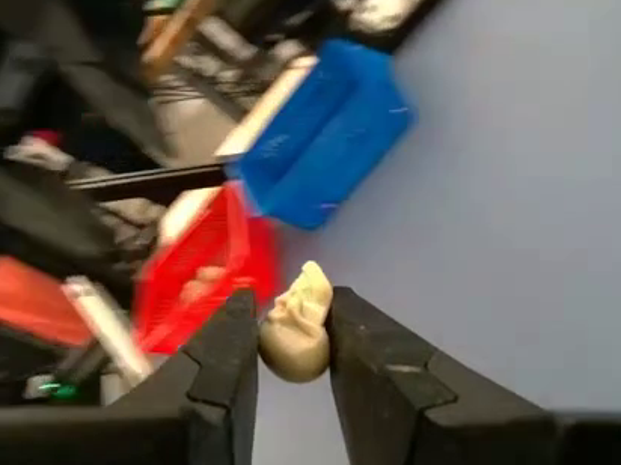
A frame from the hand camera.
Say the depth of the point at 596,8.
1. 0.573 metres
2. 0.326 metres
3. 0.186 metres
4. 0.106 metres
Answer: 2.
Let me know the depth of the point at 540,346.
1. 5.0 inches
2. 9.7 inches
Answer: 2.
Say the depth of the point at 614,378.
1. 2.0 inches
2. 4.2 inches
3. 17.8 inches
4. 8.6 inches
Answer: 4.
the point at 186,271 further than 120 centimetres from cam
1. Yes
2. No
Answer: 2.
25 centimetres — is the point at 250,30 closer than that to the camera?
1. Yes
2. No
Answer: 2.
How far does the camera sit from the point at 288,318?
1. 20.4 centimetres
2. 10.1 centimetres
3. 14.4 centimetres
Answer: 2.
